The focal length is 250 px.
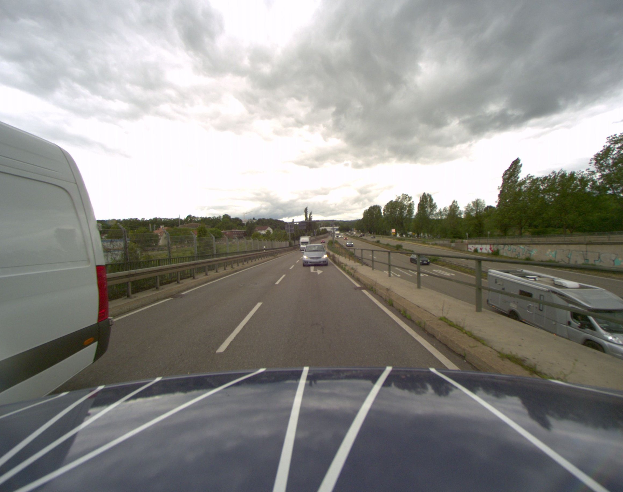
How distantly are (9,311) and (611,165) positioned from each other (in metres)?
63.3

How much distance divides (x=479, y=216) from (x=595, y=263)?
47465mm

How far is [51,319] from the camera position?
202cm

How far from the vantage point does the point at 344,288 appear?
8.92 meters

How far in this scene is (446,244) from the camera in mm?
65521

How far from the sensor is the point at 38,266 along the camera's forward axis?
6.49 feet

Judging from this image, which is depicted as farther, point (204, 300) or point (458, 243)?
point (458, 243)

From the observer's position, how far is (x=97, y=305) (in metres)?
2.47

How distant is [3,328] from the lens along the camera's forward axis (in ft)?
5.57

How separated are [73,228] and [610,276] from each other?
42644 millimetres

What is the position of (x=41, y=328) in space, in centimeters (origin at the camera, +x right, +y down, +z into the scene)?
(-218, 66, 194)

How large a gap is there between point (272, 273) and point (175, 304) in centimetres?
735

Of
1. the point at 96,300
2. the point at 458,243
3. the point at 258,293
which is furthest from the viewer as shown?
the point at 458,243

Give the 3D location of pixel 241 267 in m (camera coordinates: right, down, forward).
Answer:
(-5.12, 1.53, 17.63)

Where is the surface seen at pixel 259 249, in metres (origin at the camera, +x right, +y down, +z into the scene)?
(-6.09, 0.40, 27.97)

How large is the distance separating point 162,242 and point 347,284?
7.86 metres

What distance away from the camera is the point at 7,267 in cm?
177

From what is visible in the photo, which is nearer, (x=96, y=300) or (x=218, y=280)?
(x=96, y=300)

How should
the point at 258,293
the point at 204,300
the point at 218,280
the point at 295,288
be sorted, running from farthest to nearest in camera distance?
the point at 218,280 → the point at 295,288 → the point at 258,293 → the point at 204,300

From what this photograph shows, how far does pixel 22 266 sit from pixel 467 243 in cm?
6592

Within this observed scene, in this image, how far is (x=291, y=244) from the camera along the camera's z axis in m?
56.9

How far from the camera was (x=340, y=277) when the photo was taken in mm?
11868

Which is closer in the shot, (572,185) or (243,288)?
(243,288)
